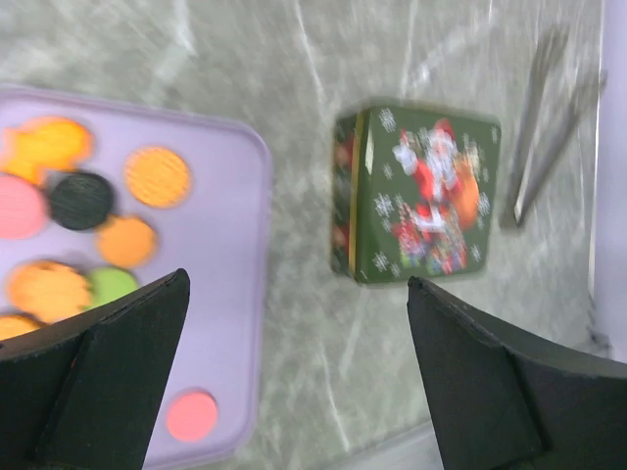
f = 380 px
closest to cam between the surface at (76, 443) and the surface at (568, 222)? the surface at (76, 443)
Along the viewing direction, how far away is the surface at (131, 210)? 30.9 centimeters
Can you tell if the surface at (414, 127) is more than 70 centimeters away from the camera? no
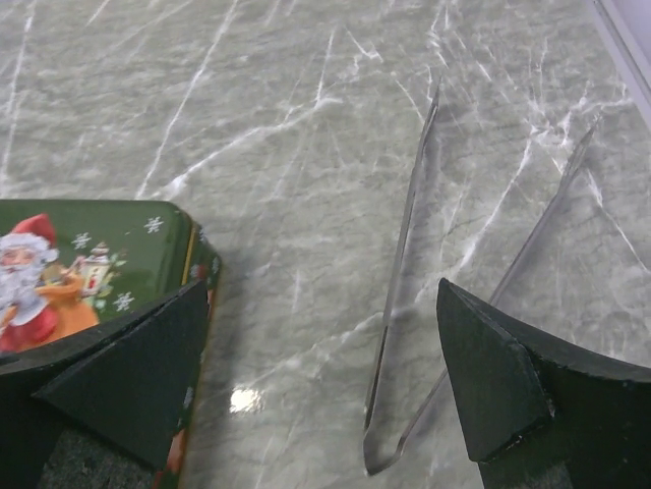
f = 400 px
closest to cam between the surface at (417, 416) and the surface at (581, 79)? the surface at (417, 416)
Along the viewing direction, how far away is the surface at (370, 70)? 35.3 centimeters
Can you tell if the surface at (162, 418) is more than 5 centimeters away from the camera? yes
